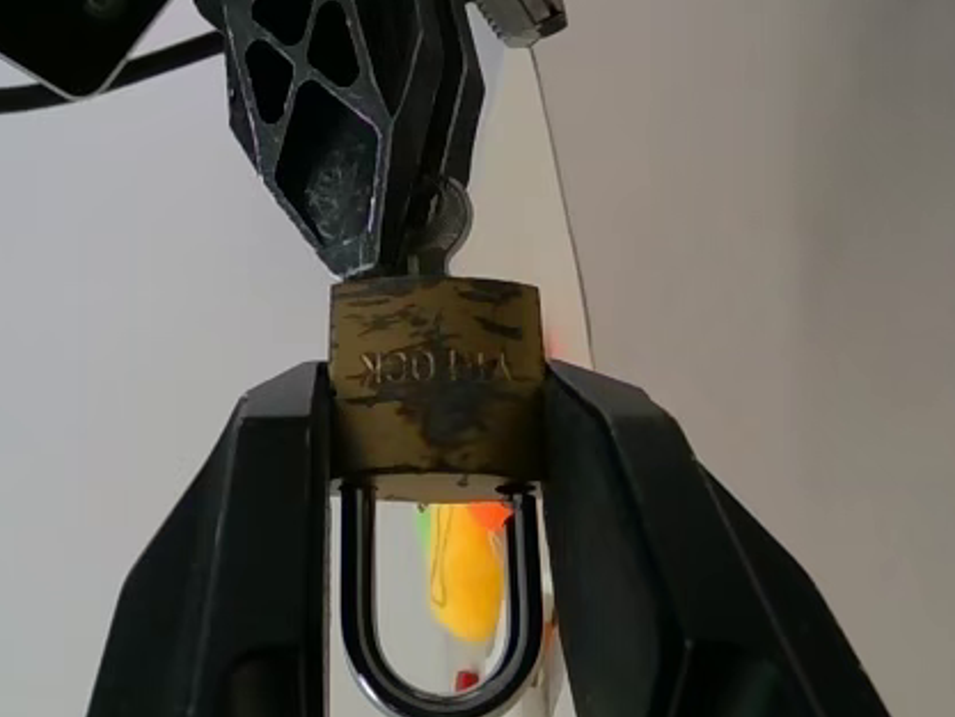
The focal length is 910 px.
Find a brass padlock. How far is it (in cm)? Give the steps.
Pixel: (436, 367)
Opposite edges: (335, 389), (541, 389)
Span in pixels = 541 - 335 = 206 px
True span: about 2.1 cm
Depth = focal length * true span / span in pixels = 910 * 2.1 / 206 = 9.3 cm
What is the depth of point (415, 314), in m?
0.091
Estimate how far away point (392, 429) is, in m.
0.088
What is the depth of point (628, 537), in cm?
6.8
